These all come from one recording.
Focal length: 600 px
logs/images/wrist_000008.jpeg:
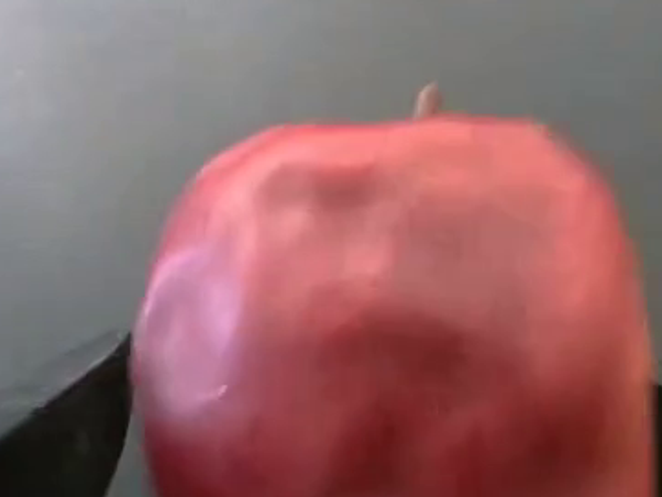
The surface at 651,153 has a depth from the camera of 12 cm.
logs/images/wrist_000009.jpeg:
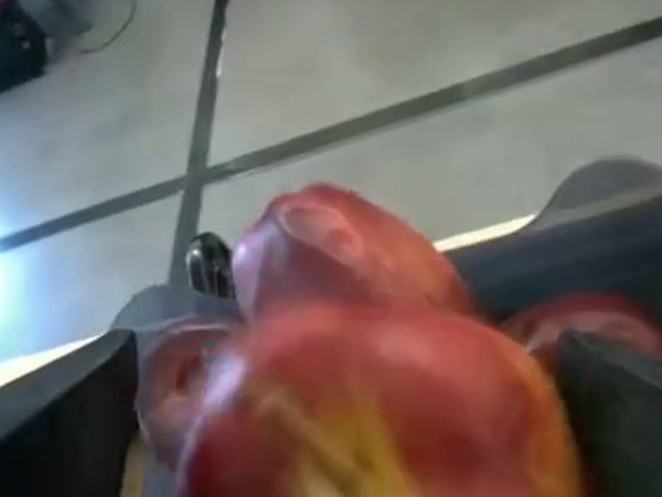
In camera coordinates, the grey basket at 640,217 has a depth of 18 cm.
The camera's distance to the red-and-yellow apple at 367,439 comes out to 8 cm.
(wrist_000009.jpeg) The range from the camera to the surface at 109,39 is 262 cm.
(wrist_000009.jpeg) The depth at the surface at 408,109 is 163 cm.
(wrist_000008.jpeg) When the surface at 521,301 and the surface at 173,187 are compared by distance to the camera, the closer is the surface at 521,301.
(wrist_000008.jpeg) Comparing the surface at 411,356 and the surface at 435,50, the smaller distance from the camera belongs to the surface at 411,356.
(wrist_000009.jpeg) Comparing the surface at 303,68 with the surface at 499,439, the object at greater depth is the surface at 303,68.
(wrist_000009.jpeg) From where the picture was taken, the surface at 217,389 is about 8 cm away.
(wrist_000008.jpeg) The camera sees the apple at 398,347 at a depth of 7 cm.
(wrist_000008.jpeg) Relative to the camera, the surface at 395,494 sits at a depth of 7 cm.
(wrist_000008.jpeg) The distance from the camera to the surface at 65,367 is 8 cm.
